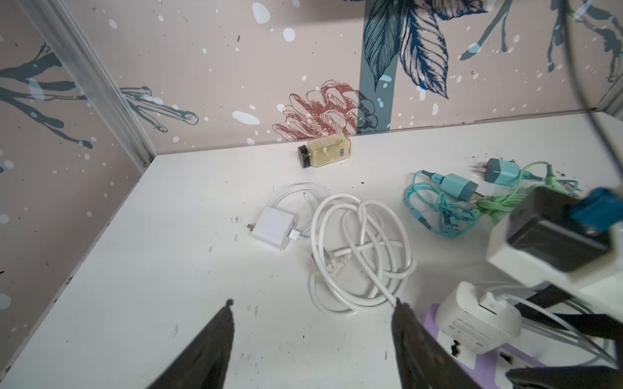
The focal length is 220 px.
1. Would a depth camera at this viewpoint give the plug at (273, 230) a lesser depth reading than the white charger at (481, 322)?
no
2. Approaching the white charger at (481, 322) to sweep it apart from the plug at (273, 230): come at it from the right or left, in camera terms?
left
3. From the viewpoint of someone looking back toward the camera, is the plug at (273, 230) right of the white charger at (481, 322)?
yes
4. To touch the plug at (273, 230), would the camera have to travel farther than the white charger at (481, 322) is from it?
yes
